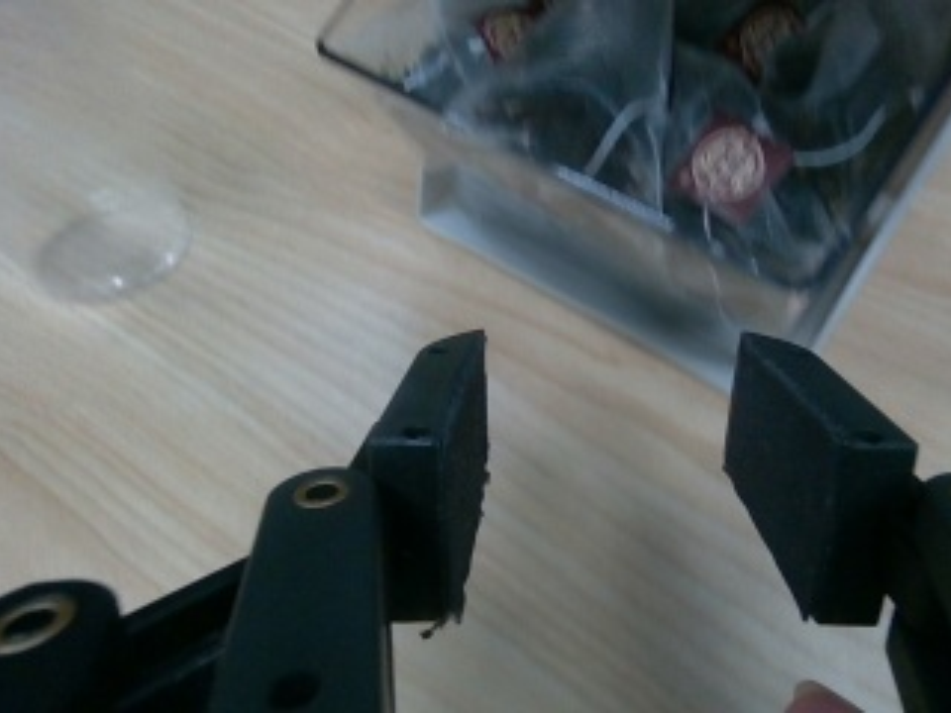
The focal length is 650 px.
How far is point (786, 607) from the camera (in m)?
0.157
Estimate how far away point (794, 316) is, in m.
0.144
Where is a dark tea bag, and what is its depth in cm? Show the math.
Location: (563, 102)
Opposite edges: (463, 89), (664, 104)
Size in the image = √((664 − 463)² + (104 − 89)²) = 202 px
Physical size ≈ 4.5 cm
Distance = focal length × physical size ÷ size in the image = 650 × 4.5 ÷ 202 = 14.5 cm
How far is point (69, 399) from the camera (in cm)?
18.1
